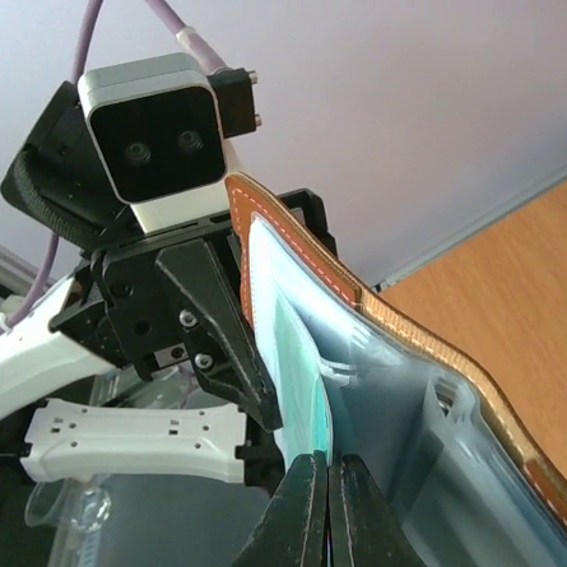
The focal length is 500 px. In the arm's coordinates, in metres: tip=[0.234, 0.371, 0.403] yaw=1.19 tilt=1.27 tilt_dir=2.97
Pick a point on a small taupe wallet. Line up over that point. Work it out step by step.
Small taupe wallet: at (488, 512)
Spot straight below the gripper: (328, 479)
Offset right in the picture ≈ 0.027 m
Offset up in the picture ≈ -0.010 m
Picture right, in the arm's axes = (cos(yaw), sin(yaw)) = (cos(1.19), sin(1.19)) = (0.372, 0.928)
Picture up, in the arm's axes = (-sin(yaw), cos(yaw)) = (-0.928, 0.372)
Move = offset right × picture right + offset up × picture up = 0.027 × (0.372, 0.928) + (-0.010) × (-0.928, 0.372) = (0.019, 0.021) m
Goal = tip + move = (0.234, 0.371) + (0.019, 0.021) = (0.253, 0.392) m
Distance to move = √(0.019² + 0.021²) = 0.028 m
Lined up already (within 0.02 m)? 0.028 ≥ 0.02, so no
